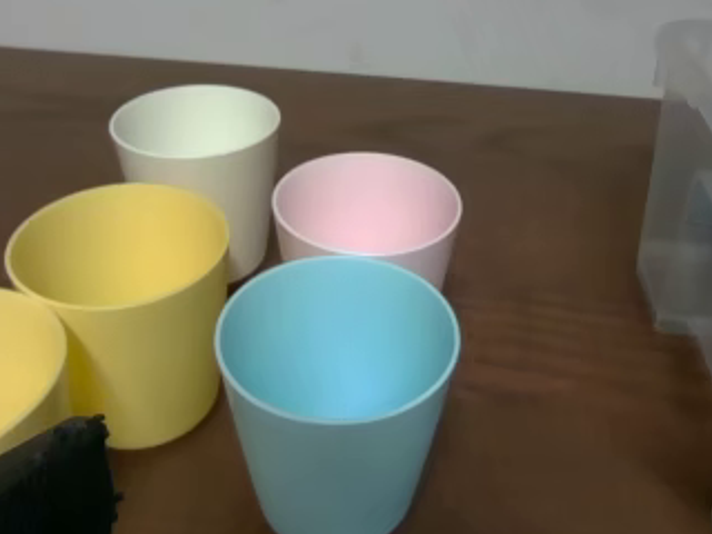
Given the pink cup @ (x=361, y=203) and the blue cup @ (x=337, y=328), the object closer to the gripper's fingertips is the blue cup.
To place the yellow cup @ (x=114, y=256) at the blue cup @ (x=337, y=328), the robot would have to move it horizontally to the right in the image.
